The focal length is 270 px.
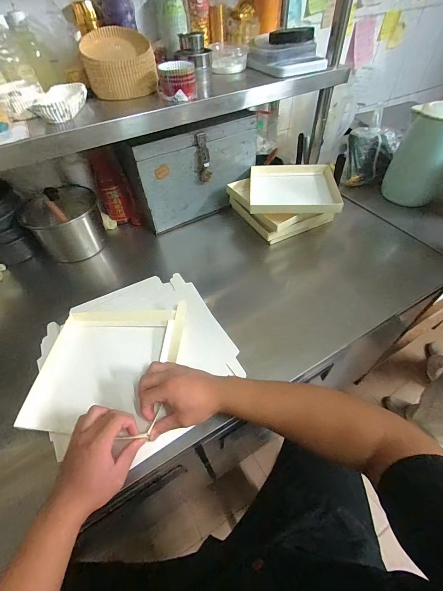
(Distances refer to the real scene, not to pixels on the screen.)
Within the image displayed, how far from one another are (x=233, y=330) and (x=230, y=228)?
1.428ft

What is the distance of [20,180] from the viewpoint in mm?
704

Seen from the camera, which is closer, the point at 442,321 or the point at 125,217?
the point at 125,217

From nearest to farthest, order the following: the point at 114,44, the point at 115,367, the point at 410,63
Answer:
the point at 115,367 → the point at 114,44 → the point at 410,63

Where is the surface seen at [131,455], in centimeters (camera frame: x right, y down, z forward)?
(-13.4, 23.7, 40.1)

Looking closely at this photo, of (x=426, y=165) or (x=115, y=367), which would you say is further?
(x=426, y=165)

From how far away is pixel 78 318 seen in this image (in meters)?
0.576

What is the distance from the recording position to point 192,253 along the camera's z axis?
0.992 m

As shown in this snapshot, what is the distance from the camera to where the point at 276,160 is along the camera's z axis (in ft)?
3.112

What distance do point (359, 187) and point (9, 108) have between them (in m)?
1.013

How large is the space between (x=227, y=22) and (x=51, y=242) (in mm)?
753

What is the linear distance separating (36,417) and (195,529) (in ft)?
2.698

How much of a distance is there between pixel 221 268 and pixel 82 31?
71.4cm

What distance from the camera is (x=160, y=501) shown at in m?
0.962

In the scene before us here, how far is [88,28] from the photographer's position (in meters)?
0.597

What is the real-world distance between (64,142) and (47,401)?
2.249 ft

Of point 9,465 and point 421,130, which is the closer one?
point 421,130

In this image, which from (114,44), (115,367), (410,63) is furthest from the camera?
(410,63)

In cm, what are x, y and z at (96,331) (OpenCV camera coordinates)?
(-26.2, 7.5, 56.4)

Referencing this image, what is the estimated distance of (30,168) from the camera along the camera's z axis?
2.345ft

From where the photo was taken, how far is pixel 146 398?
43.1 cm

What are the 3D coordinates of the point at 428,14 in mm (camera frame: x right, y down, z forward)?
(790, -1073, 1032)

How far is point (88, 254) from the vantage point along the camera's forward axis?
0.770 m
